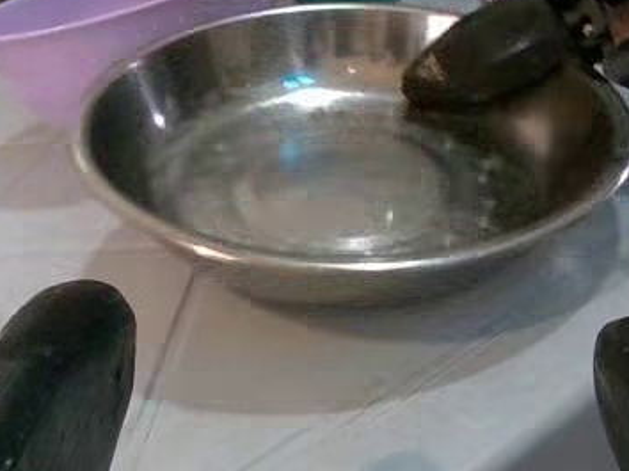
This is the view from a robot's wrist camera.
So which is further, the spot at 453,411 or the spot at 395,61?
[1] the spot at 453,411 [2] the spot at 395,61
Answer: 2
From the viewpoint of this shot, is the spot at 217,246 under 40 cm away?
[1] No [2] Yes
Answer: 2
If you stretched a string from the spot at 489,57 straight to the spot at 80,352, how long would it be?
[1] 20.0 cm [2] 12.6 cm
Answer: 1
Could you estimate how far the spot at 256,436 is from the camera?
[1] 2.9 cm [2] 16.3 cm [3] 5.2 cm [4] 9.2 cm
Answer: 2
Depth estimate for the spot at 214,55, please.
[1] 52.4 cm [2] 27.9 cm
Answer: 2
